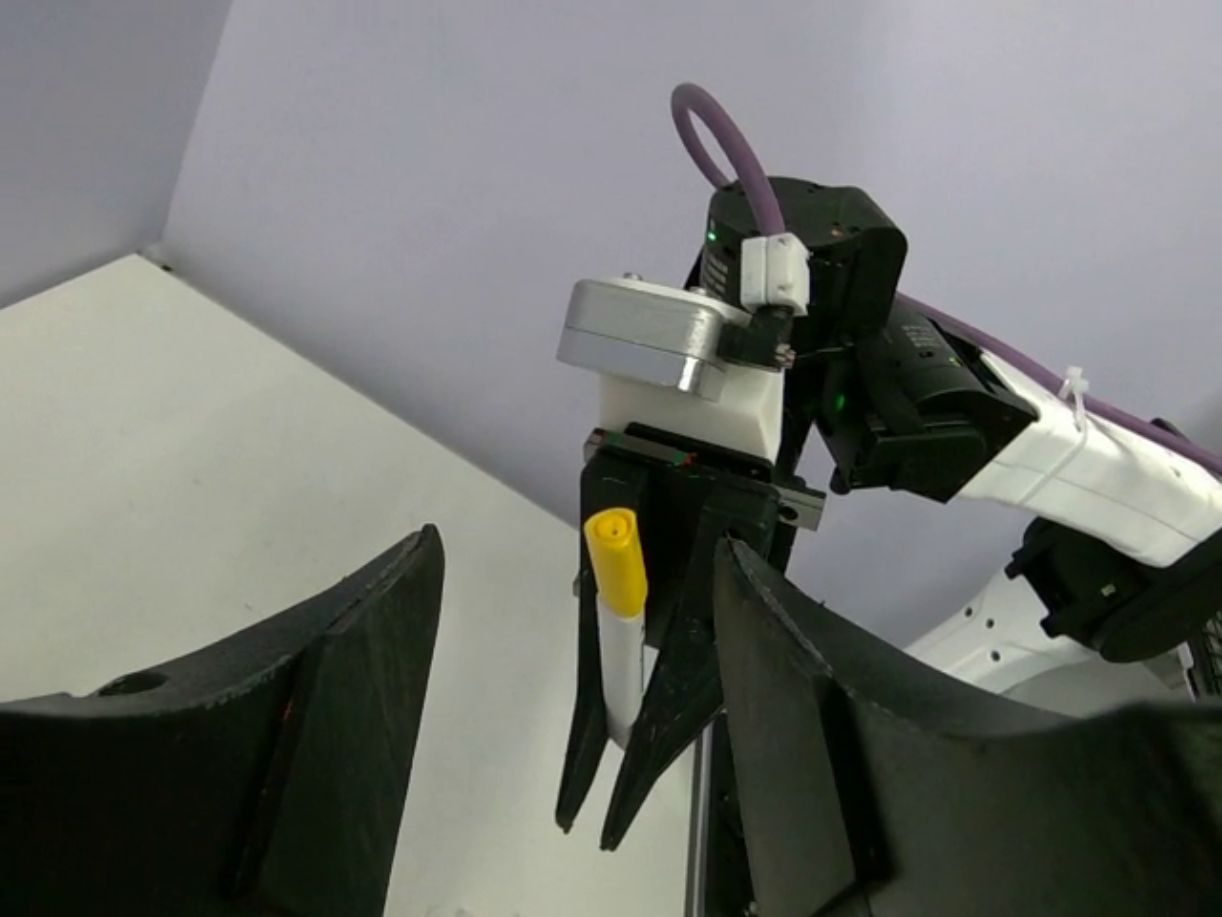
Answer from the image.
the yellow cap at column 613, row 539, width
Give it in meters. approximately 0.012 m
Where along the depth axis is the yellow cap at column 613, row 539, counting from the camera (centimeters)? approximately 18.3 cm
